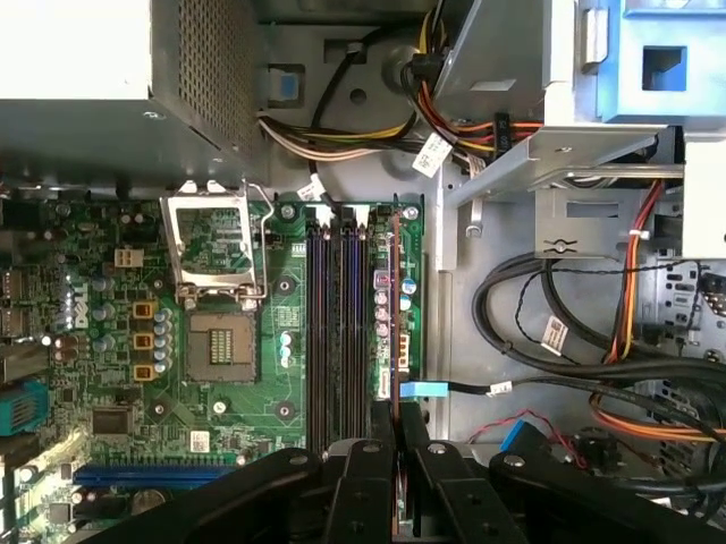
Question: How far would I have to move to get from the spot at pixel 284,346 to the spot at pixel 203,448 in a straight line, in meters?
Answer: Best guess: 0.080 m.

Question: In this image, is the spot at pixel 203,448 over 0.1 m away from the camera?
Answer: yes

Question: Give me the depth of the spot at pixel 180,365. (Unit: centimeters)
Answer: Roughly 26.5 cm from the viewpoint.

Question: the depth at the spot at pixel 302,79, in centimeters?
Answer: It's roughly 26.9 cm from the lens.

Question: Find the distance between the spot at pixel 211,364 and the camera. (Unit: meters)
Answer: 0.264 m.

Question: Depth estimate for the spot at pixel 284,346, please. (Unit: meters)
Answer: Roughly 0.263 m from the viewpoint.

